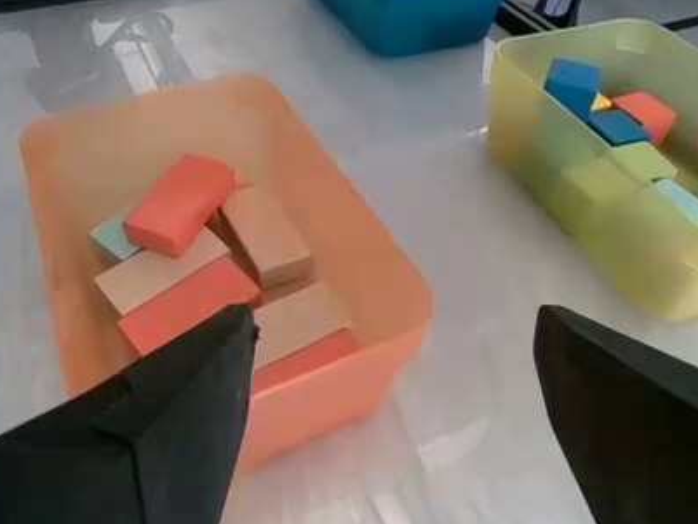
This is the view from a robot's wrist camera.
Which direction in the image should the orange tray near [96, 148] move to be in line with the gripper? Say right or left.

Right

After a forward step of 400 mm, would the gripper's fingertips sit beyond the orange tray near [96, 148]?

Yes

